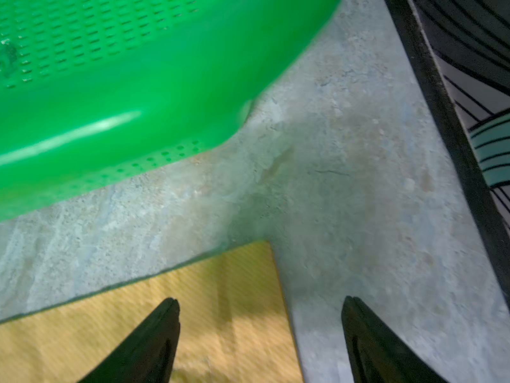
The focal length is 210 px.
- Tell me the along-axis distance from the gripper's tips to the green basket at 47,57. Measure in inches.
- About 3.9 inches
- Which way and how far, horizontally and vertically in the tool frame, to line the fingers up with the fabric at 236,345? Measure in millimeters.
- Left: 11 millimeters and down: 33 millimeters
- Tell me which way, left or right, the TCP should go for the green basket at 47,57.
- Left
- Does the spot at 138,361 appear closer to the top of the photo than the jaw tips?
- No
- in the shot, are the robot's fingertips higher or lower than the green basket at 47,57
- Lower
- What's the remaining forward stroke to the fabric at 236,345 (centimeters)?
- About 0.5 centimeters
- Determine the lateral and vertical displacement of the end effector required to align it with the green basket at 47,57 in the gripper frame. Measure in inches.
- Left: 5.5 inches and up: 3.8 inches
